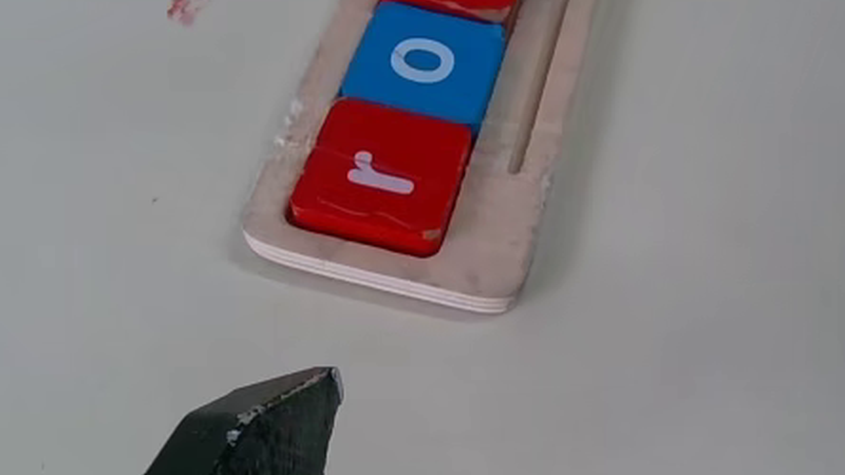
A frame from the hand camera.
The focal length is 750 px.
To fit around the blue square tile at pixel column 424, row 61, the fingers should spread 3.1 cm.
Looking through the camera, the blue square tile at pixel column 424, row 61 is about 16.8 cm away.
